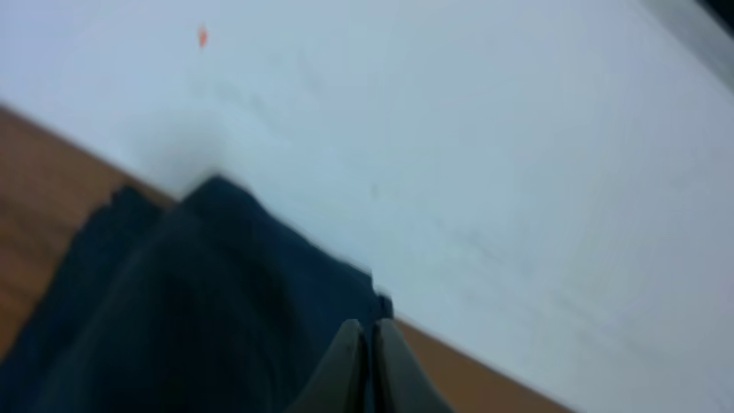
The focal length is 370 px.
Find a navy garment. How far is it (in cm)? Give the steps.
Position in the image: (218, 282)
Edge pixels: (47, 294), (375, 294)
Size in pixels = 375 - 47 = 328 px
True size ~ 26.6 cm
Distance = focal length * true size / size in pixels = 370 * 26.6 / 328 = 30.0 cm
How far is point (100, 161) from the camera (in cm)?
34.5
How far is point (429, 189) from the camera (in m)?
0.322
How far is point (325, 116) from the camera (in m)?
0.296
